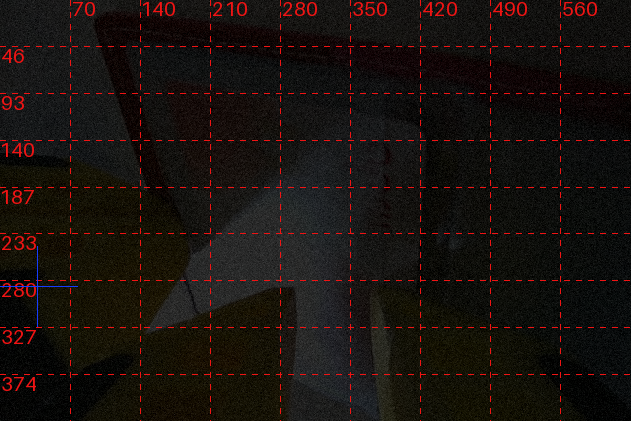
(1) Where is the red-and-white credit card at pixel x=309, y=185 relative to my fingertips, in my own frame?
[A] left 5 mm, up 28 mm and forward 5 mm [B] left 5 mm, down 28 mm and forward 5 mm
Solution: A
